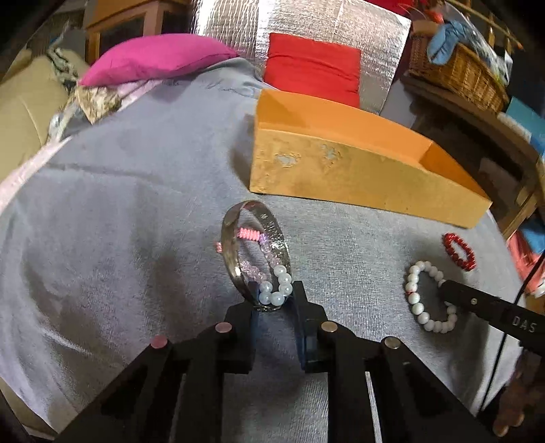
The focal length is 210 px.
1. How much distance separates the camera from the point at (125, 99)?
39.3 centimeters
2. How far is the point at (346, 216) from me, looking through this camera?
18.6 centimeters
3. The point at (109, 222) is further than the point at (271, 406) by how much?
5.7 centimeters
4. Who's closer to the camera, the point at (366, 205) or the point at (273, 75)?
the point at (366, 205)
5. How far off is the point at (281, 328) from whoever took this picture?
11.5 centimeters
6. What distance is there between the point at (346, 216) and the point at (281, 328)?
12.0 centimeters
